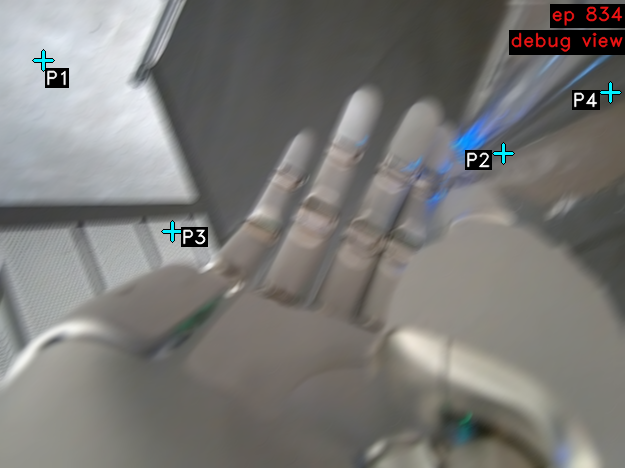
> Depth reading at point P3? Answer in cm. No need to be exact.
127 centimeters
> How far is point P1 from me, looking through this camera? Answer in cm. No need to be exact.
66 centimeters
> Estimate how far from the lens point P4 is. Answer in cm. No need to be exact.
22 centimeters
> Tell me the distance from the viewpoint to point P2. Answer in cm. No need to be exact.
27 centimeters
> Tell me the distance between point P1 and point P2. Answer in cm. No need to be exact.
86 centimeters
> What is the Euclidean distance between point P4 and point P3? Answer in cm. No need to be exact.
134 centimeters
